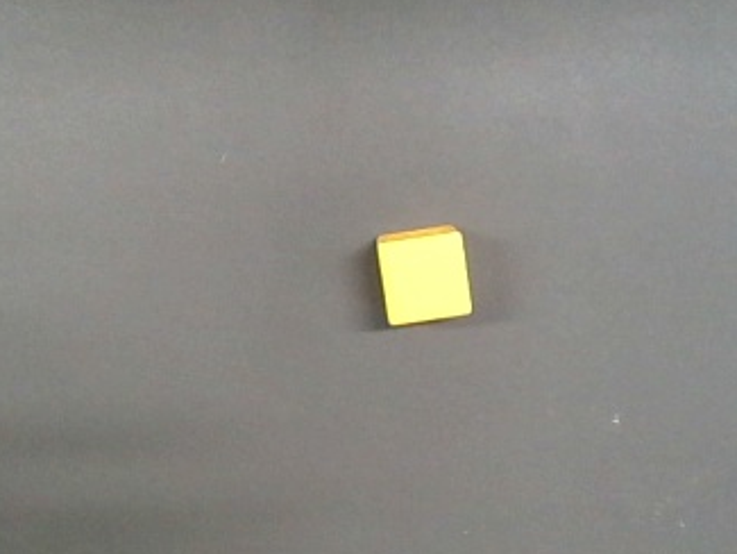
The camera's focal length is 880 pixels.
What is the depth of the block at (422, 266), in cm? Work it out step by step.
True size ~ 5.5 cm
Edge pixels: (417, 229), (431, 321)
Size in pixels = sqrt((431 - 417)**2 + (321 - 229)**2) = 93 px
Distance = focal length * true size / size in pixels = 880 * 5.5 / 93 = 52.0 cm
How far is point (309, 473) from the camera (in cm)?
59.9
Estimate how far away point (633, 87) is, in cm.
54.5
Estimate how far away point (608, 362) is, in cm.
57.5
